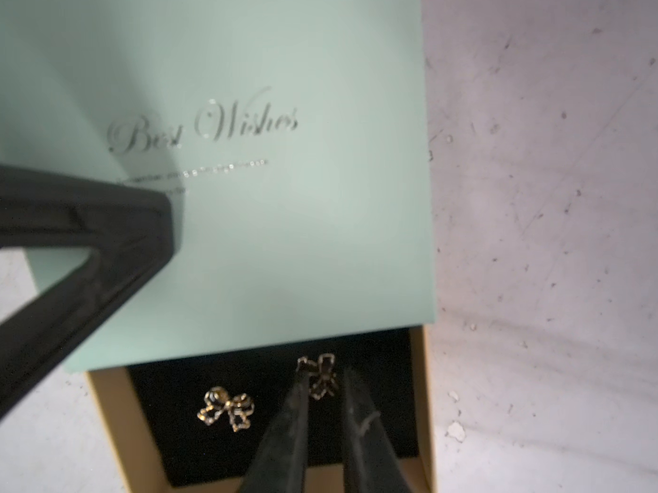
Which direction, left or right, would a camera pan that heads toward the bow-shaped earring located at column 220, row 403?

Left.

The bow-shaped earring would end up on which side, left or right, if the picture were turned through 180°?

Right.

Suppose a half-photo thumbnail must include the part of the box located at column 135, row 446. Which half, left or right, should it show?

Left.

